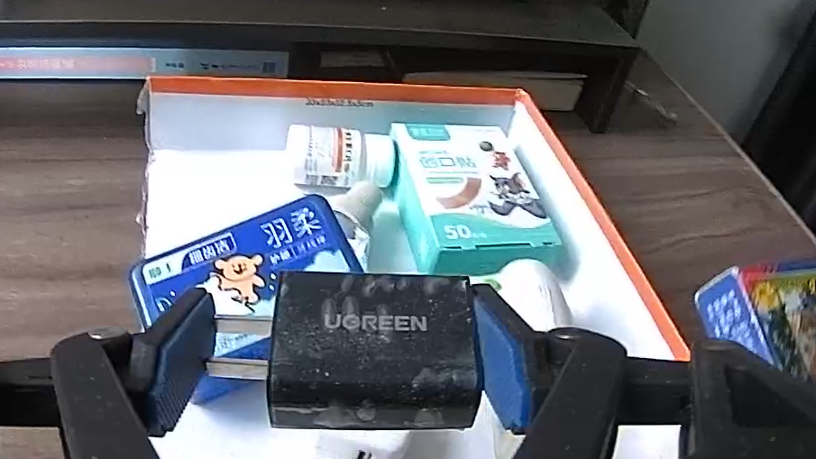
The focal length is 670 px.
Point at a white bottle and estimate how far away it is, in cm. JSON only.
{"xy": [330, 156], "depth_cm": 35.8}
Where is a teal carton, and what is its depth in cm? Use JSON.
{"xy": [470, 206], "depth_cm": 33.6}
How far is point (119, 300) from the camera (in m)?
0.30
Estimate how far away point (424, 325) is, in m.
0.13
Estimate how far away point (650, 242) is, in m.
0.39
